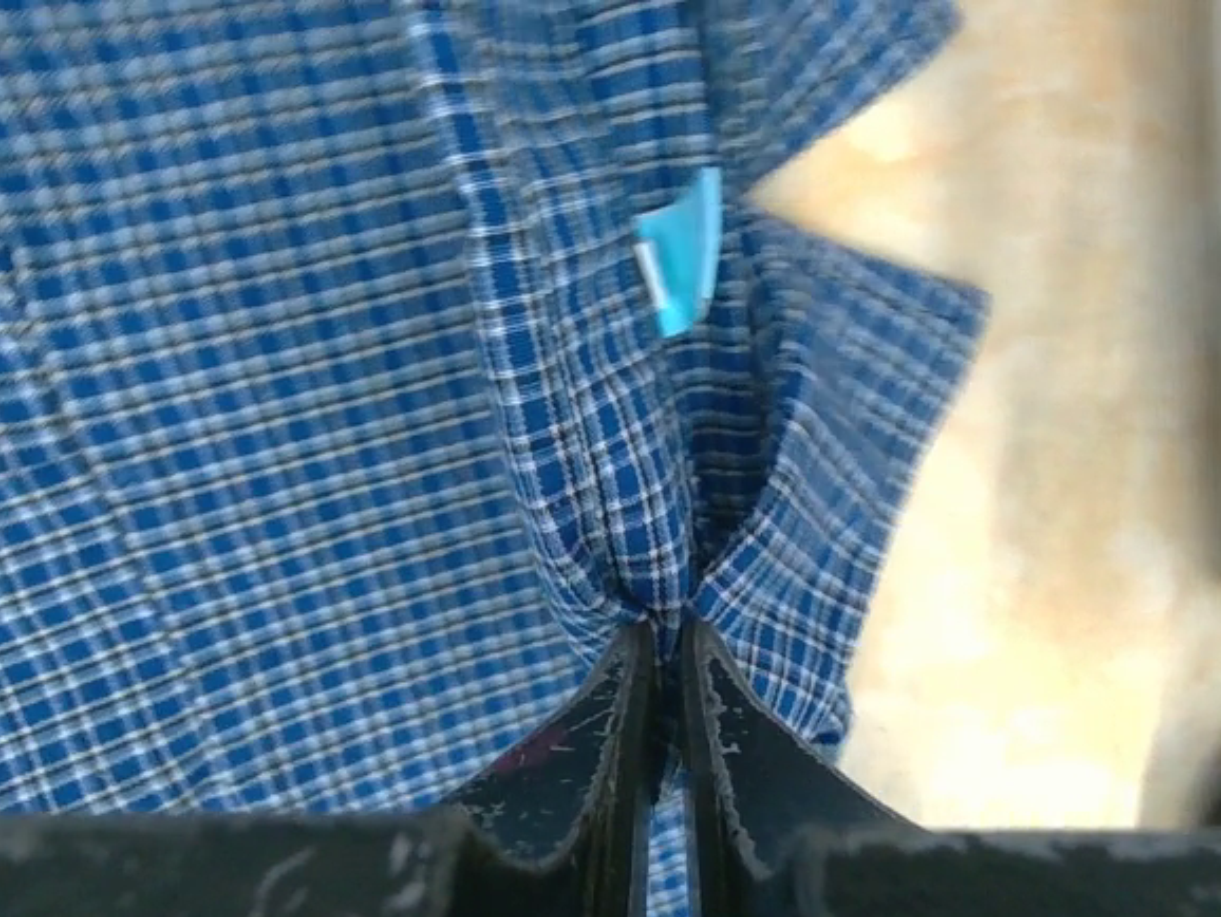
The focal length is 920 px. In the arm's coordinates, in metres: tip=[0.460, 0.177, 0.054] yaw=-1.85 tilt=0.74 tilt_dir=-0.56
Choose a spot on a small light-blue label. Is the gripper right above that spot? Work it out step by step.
Small light-blue label: at (685, 252)
Going straight down, the gripper lands at: (632, 591)
Gap right in the picture ≈ 0.007 m
Gap up in the picture ≈ 0.063 m
Picture right, in the arm's axes = (cos(yaw), sin(yaw)) = (cos(-1.85), sin(-1.85)) = (-0.276, -0.961)
Picture up, in the arm's axes = (-sin(yaw), cos(yaw)) = (0.961, -0.276)
Move = gap right * picture right + gap up * picture up = 0.007 * (-0.276, -0.961) + 0.063 * (0.961, -0.276) = (0.059, -0.024) m
New position = tip + move = (0.460, 0.177) + (0.059, -0.024) = (0.519, 0.153) m
Length of the move = sqrt(0.059^2 + (-0.024)^2) = 0.064 m
Lined up (within 0.02 m)? 0.064 >= 0.02, so no
